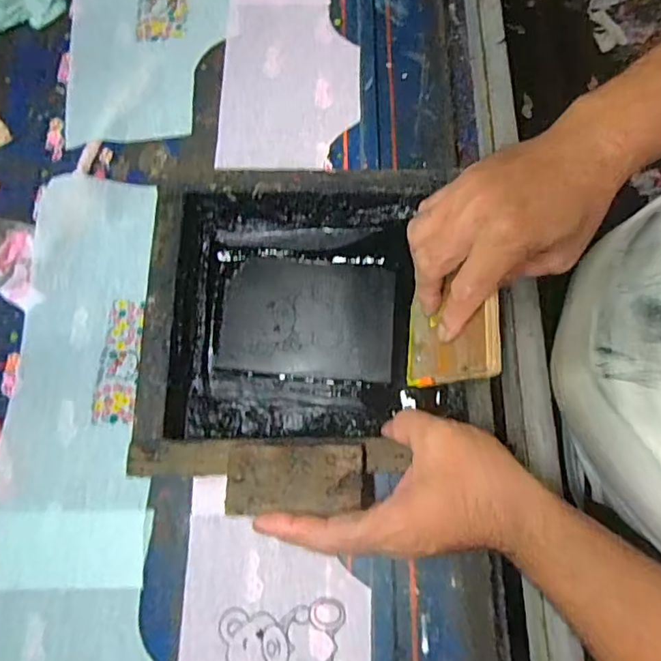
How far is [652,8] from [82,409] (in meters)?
1.983

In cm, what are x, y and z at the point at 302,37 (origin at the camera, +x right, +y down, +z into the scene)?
(-2.8, -29.7, 52.5)

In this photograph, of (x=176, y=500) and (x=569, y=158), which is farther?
(x=176, y=500)

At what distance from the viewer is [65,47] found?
552mm

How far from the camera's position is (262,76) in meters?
0.531

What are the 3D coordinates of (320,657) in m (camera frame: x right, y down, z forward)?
(-0.005, 0.230, 0.417)

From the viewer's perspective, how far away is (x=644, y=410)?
313 mm

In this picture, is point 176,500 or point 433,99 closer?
point 176,500

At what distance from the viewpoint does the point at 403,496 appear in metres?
0.347

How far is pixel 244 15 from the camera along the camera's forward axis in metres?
0.541

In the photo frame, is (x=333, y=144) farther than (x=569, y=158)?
Yes

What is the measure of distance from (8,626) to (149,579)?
10.1 centimetres

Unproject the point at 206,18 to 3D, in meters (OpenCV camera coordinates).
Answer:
(-0.128, -0.323, 0.544)

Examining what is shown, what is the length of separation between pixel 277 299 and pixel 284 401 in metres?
0.086

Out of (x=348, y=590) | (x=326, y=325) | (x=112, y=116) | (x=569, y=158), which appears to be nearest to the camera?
(x=569, y=158)

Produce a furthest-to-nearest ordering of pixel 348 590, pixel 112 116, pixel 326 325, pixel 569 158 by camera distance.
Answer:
1. pixel 112 116
2. pixel 326 325
3. pixel 348 590
4. pixel 569 158

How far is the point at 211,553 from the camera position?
43.6 centimetres

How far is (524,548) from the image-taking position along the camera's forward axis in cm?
33.6

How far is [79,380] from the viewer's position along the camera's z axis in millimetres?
482

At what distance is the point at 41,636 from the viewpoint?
1.453ft

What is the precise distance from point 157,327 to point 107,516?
14.9 cm

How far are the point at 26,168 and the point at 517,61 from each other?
164.1 centimetres

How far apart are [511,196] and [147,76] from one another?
0.402m
